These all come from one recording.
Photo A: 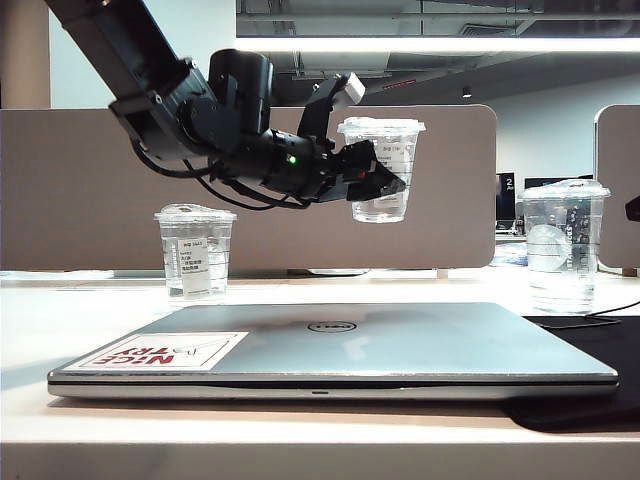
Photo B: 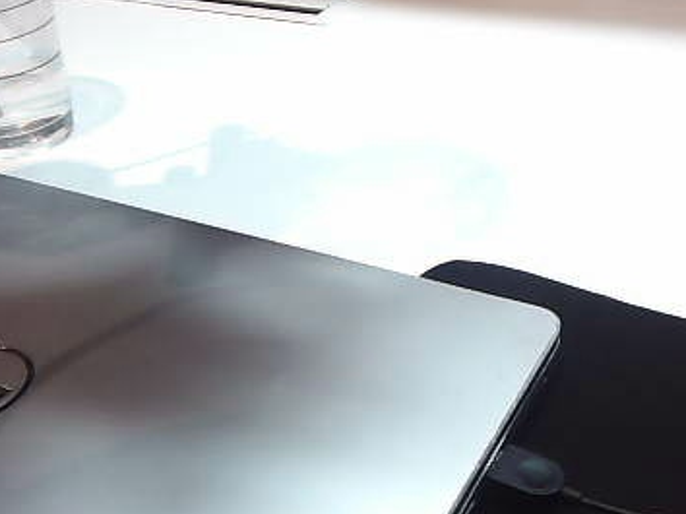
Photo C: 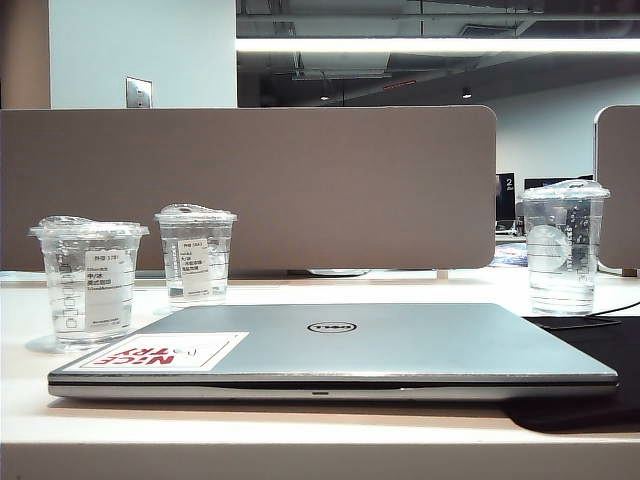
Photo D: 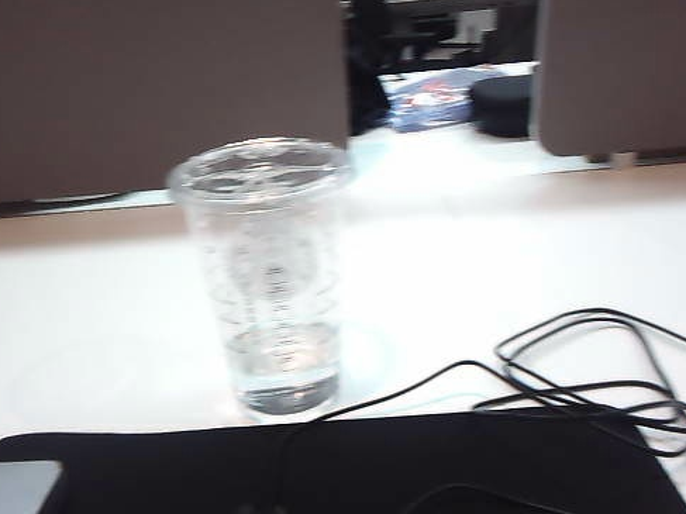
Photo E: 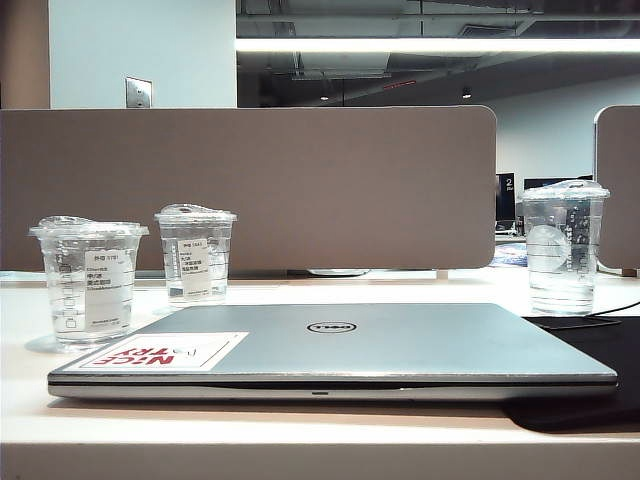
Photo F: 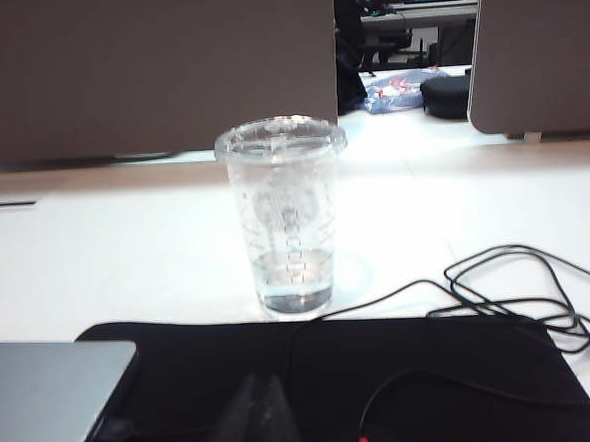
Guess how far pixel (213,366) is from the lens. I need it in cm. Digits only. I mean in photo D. 42.5
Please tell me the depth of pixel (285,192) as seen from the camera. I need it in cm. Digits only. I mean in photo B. 42.8
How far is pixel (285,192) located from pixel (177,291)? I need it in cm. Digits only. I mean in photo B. 11.9
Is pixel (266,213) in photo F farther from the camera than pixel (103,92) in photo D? no
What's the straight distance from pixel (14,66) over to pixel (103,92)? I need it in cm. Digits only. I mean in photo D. 8.8
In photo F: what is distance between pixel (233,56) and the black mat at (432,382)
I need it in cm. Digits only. 53.3
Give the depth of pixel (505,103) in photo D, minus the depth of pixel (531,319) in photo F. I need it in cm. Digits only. 52.6
